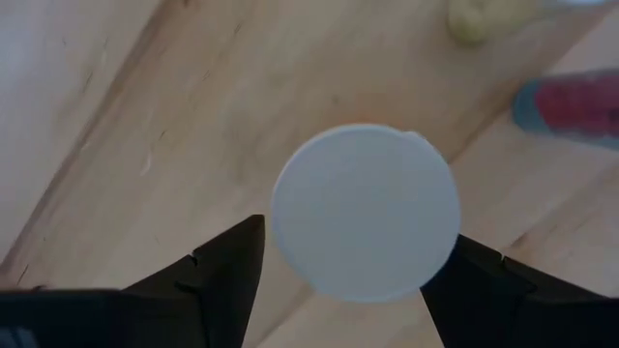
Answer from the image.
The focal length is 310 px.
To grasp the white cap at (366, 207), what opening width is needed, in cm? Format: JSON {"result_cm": 4.4}
